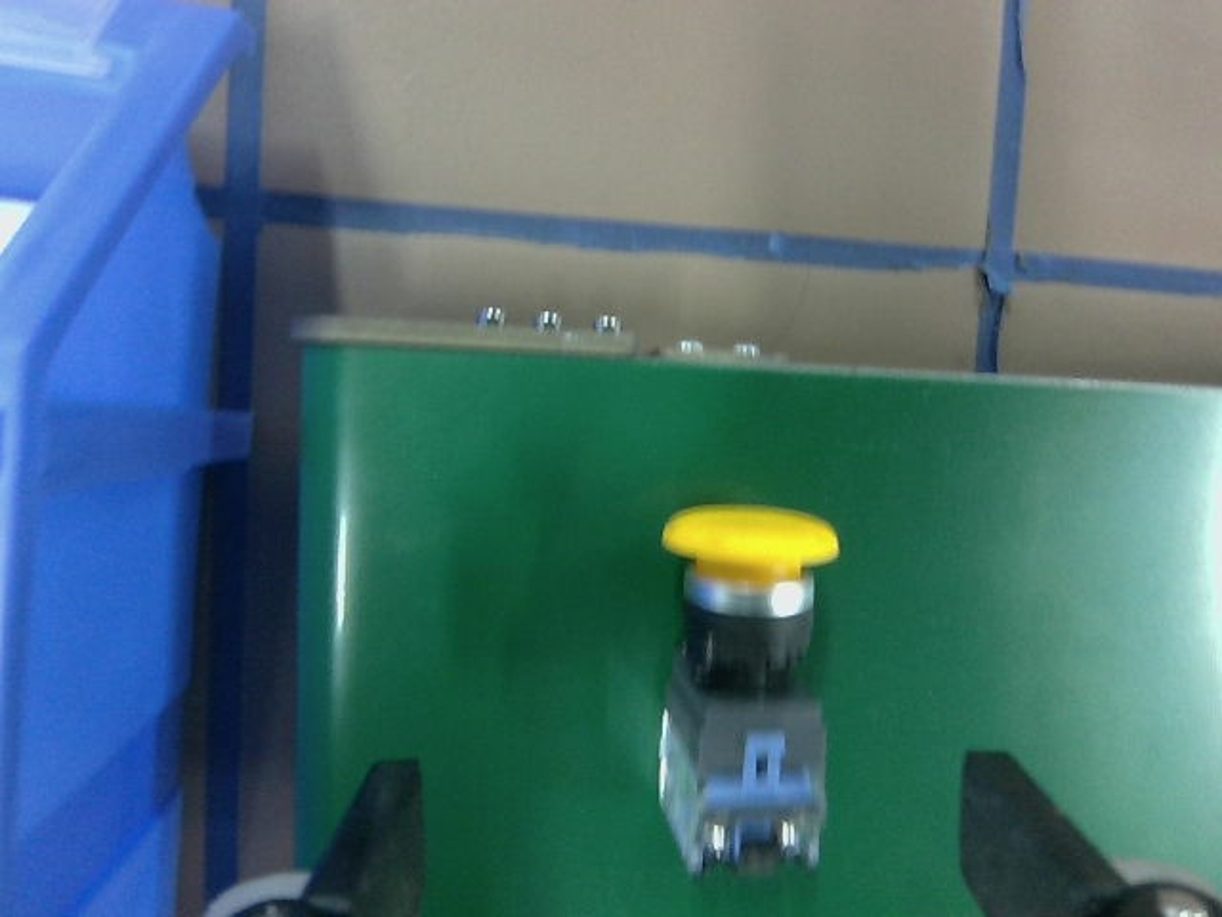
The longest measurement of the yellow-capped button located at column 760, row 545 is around 0.044 m.
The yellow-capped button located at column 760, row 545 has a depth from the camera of 0.207 m.
